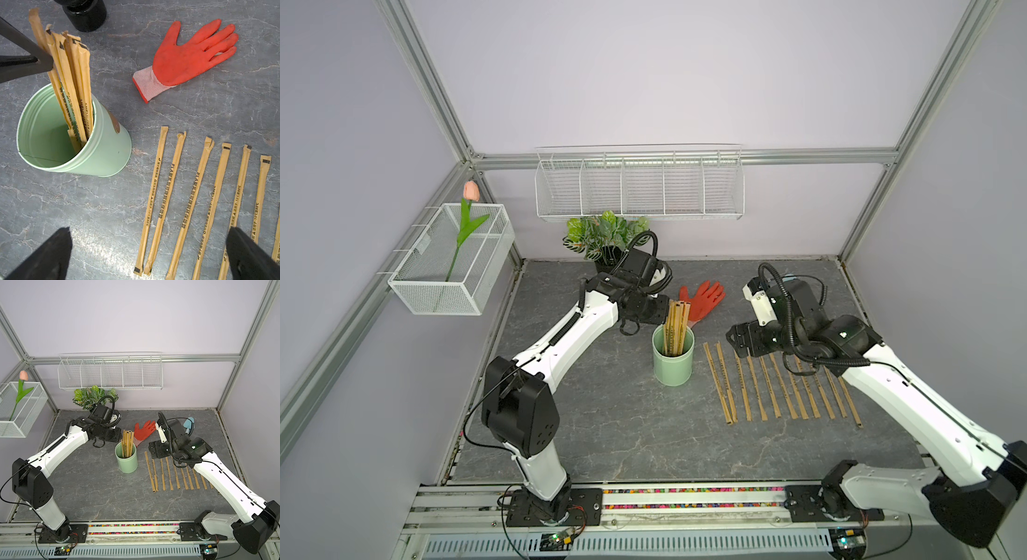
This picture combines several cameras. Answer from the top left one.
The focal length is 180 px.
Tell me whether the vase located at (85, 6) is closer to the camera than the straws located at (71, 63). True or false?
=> false
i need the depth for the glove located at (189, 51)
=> 36.5 centimetres
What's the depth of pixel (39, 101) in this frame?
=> 24.0 centimetres
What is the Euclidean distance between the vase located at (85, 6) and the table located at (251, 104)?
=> 39.0 centimetres
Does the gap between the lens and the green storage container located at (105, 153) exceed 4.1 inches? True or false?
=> true
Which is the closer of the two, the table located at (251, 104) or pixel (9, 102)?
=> the table located at (251, 104)
